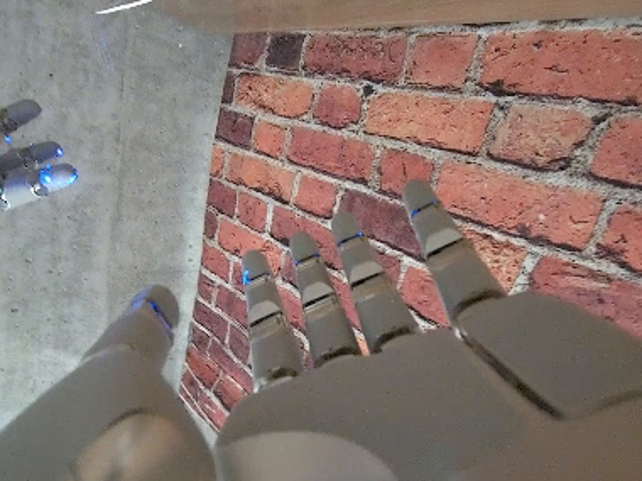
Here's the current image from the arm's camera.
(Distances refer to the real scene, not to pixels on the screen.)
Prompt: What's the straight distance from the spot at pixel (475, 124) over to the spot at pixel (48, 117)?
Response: about 0.684 metres

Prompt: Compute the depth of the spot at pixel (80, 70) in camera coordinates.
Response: about 0.656 metres

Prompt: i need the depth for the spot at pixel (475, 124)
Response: about 0.482 metres

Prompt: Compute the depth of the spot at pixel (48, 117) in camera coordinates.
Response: about 0.637 metres

